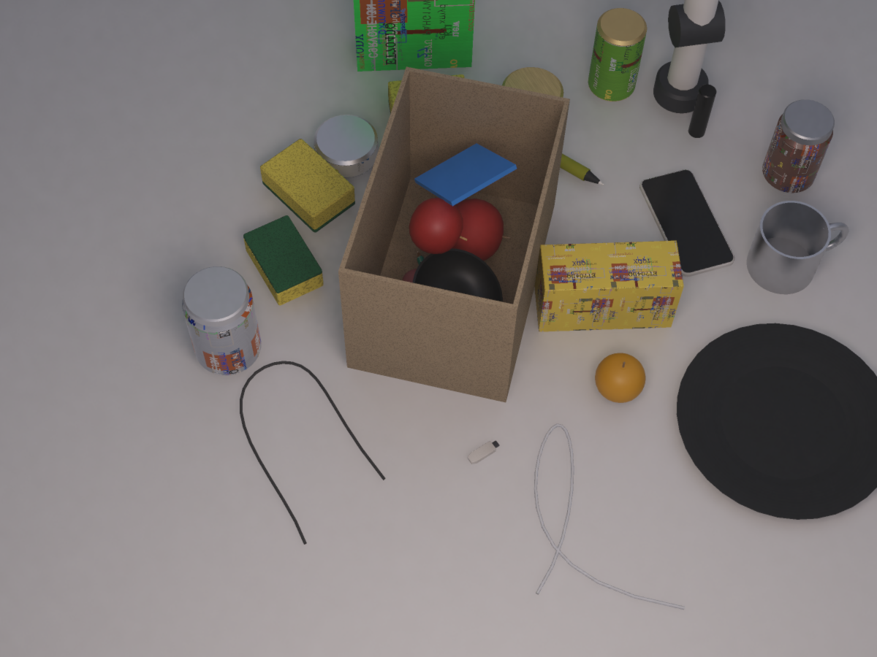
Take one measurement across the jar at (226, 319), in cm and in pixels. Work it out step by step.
Physical span: about 7.8 cm
Edge pixels: (188, 327), (255, 314)
Span in pixels = sqrt((255 - 188)^2 + (327 - 314)^2) = 68 px
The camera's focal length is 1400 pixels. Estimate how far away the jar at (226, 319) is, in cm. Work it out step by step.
Depth = focal length * physical span / span in pixels = 1400 * 7.8 / 68 = 160.6 cm
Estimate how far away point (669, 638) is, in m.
1.551
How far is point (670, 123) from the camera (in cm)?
191.6
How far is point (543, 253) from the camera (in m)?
1.688
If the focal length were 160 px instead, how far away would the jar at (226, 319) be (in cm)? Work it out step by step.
Depth = focal length * physical span / span in pixels = 160 * 7.8 / 68 = 18.4 cm
